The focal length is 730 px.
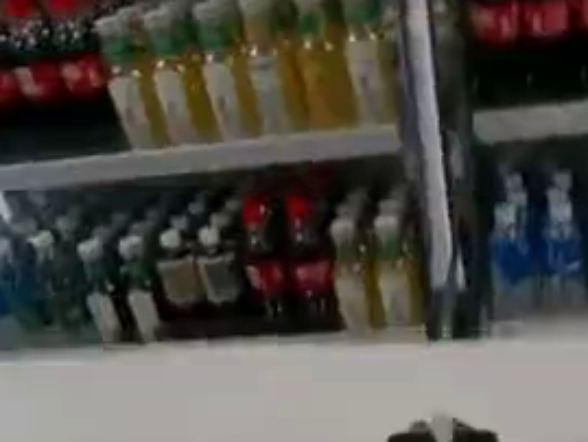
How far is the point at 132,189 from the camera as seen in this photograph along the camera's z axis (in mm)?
1462

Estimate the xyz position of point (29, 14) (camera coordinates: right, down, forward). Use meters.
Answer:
(-0.385, -0.303, 1.200)

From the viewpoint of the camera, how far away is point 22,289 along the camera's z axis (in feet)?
4.307

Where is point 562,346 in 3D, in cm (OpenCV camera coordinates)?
(13.2, 6.1, 33.6)

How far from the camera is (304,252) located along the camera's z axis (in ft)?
3.804

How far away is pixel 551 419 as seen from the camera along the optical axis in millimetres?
289

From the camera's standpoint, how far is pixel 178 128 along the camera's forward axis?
1.155 meters

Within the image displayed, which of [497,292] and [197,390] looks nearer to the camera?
[197,390]

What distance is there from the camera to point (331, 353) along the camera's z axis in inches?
14.91

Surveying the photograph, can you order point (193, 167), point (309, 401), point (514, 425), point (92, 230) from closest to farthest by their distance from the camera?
1. point (514, 425)
2. point (309, 401)
3. point (193, 167)
4. point (92, 230)

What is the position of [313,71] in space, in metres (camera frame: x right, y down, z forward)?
(0.033, -0.213, 1.081)

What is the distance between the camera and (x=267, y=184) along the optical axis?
4.221 ft

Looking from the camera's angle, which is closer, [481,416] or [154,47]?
[481,416]

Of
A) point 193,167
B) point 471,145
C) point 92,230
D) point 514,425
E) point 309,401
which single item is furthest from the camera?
point 92,230

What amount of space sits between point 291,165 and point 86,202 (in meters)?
0.415

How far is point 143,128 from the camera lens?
3.841 feet

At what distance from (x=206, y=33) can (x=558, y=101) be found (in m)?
0.512

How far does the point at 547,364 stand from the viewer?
12.81 inches

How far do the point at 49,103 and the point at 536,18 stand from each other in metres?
0.741

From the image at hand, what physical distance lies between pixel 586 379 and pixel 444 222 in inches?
27.05

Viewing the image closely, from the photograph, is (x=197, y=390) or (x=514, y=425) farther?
(x=197, y=390)

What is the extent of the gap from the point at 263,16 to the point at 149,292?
486mm

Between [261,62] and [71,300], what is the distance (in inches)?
21.19
